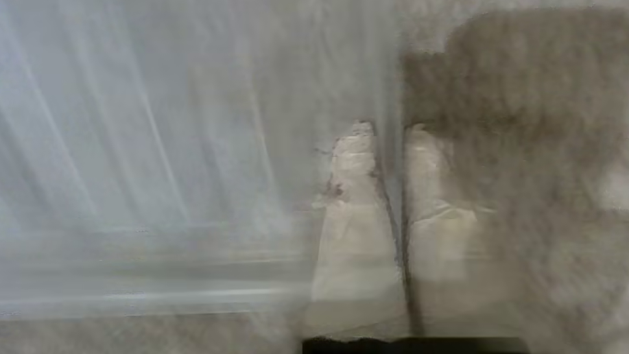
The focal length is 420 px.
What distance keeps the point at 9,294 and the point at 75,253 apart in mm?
36

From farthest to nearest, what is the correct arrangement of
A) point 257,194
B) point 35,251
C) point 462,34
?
point 35,251 > point 257,194 > point 462,34

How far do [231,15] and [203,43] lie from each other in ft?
0.034

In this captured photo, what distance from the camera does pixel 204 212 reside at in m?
0.126

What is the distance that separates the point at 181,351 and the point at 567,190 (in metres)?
0.139

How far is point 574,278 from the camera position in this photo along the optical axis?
0.126 meters

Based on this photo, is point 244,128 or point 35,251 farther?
point 35,251

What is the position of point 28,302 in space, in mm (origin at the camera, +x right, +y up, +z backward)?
(-98, -43, -154)

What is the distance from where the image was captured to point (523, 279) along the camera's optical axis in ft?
0.422

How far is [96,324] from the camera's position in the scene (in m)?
0.155

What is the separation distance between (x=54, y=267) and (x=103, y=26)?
3.22 inches

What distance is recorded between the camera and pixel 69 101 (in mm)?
120

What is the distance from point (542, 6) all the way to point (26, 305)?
0.610 ft

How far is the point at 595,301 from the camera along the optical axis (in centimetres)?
12.9

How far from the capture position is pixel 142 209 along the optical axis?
5.02 inches

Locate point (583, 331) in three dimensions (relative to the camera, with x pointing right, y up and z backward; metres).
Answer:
(0.093, -0.053, -0.136)

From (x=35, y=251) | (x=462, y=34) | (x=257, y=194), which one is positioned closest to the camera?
(x=462, y=34)

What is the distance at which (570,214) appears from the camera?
0.379 ft

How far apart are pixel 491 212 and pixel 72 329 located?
0.149 metres

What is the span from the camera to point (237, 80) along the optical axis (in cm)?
10.9

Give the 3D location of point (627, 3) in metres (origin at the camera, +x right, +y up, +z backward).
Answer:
(0.072, 0.040, -0.087)
